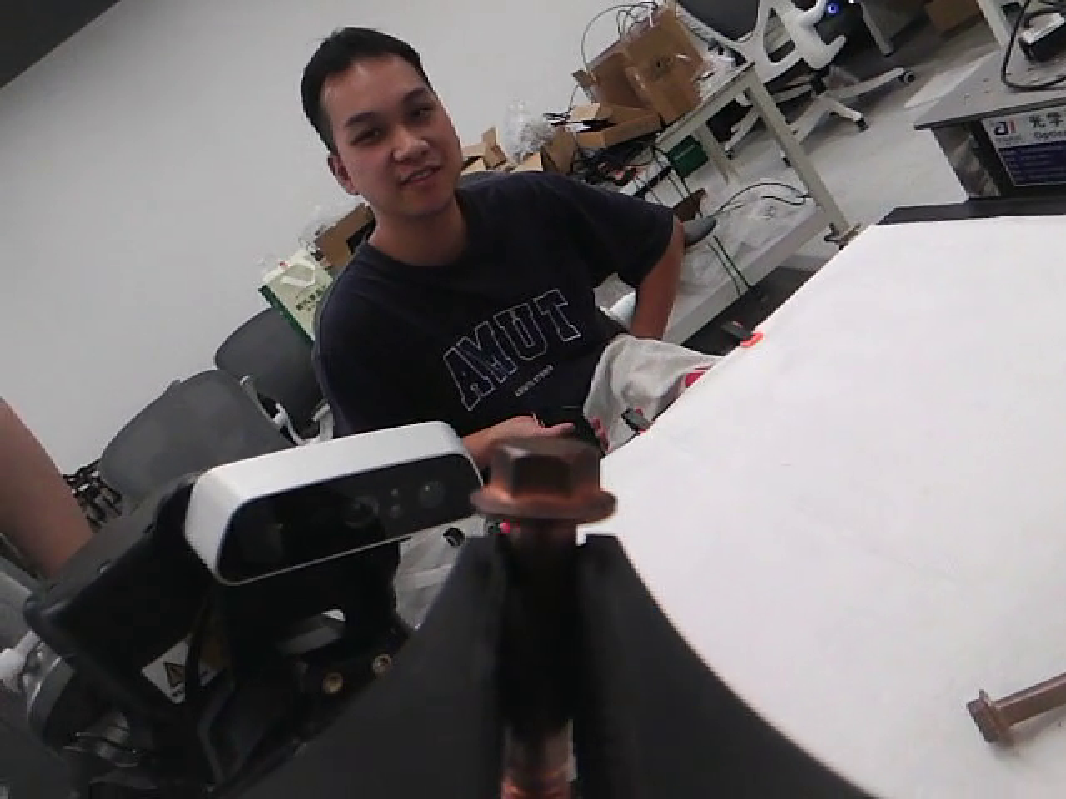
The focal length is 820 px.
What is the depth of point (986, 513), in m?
0.405
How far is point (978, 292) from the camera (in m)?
0.566
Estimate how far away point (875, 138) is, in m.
2.814
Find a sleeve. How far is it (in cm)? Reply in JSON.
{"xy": [620, 232], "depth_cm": 127.0}
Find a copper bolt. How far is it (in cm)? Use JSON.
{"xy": [993, 714], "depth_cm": 31.0}
